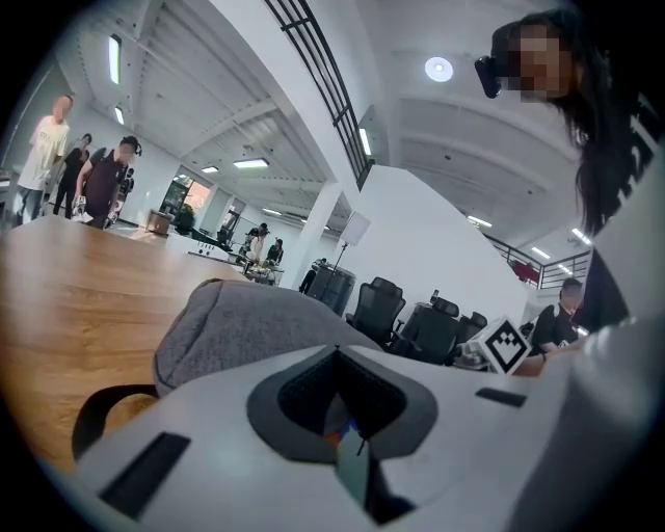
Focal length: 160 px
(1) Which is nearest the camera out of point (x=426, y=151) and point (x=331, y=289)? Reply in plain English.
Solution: point (x=331, y=289)
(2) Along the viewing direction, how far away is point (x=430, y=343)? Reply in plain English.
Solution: Maybe 5 ft.
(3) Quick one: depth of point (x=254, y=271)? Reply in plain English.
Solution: Somewhere near 6 ft.
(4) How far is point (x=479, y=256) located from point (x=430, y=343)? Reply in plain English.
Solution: About 7 ft, straight-line.
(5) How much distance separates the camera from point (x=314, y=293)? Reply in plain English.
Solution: I'd say 8 ft.
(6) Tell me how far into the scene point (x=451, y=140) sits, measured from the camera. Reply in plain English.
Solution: Somewhere near 11 ft.
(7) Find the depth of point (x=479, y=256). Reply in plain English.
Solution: Looks like 8 ft.
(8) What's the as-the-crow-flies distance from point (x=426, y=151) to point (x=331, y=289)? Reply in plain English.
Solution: Around 18 ft.
